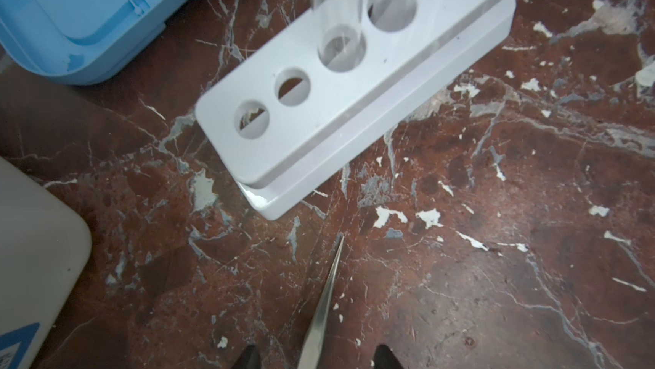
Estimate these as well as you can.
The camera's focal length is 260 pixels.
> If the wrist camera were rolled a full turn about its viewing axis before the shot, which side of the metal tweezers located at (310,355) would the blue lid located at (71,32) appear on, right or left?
left
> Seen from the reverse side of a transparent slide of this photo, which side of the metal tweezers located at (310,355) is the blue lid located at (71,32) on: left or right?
right
